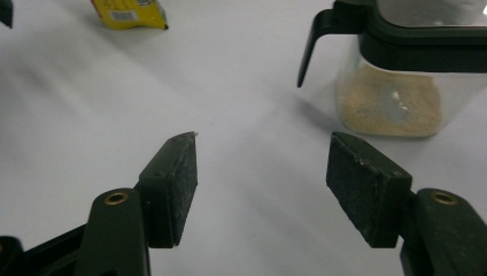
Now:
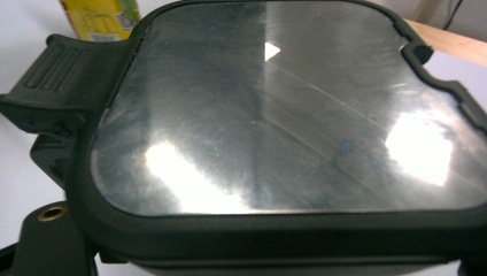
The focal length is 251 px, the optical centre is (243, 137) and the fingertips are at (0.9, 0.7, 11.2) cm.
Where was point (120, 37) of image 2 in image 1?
[136, 12]
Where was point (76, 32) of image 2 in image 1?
[98, 11]
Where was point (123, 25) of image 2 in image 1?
[138, 1]
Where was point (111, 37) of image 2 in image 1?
[130, 13]
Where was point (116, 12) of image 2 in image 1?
out of view
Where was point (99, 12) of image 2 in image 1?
out of view
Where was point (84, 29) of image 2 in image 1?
[105, 7]
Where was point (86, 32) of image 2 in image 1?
[107, 10]
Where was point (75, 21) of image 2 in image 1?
[96, 1]
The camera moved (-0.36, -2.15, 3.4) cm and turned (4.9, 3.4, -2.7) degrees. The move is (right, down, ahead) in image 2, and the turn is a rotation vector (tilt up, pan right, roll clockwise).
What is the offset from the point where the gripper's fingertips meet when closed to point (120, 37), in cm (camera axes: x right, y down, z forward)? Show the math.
Same point in image 1: (136, 12)
Lens distortion: small, but there's too little parallax to triangulate reliably
Depth ≈ 24.5 cm
Right of the camera ≈ -12.1 cm
Down from the camera ≈ -9.9 cm
From the fingertips = (right, down, depth) - fingertips = (-12.1, -9.9, 24.5) - (0.9, 0.7, 11.2) = (-13.0, -10.6, 13.3) cm
Would the fingertips close on that exact spot? no
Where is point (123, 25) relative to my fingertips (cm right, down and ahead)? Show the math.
Same point in image 1: (138, 1)
Lens distortion: small
With the camera's turn undone = (138, 1) rotated by (-4.9, -3.4, 2.7) degrees = (131, 20)
Shift in x = 131 - 123 = 8 px, too small to triangulate
Depth ≈ 23.6 cm
Right of the camera = (x - centre x) × depth / focal length = (123 - 243) × 23.6 / 251 = -11.3 cm
Down from the camera = (y - centre y) × depth / focal length = (25 - 137) × 23.6 / 251 = -10.5 cm
From the fingertips = (right, down, depth) - fingertips = (-11.3, -10.5, 23.6) - (0.9, 0.7, 11.2) = (-12.2, -11.2, 12.4) cm
Would the fingertips close on that exact spot? no
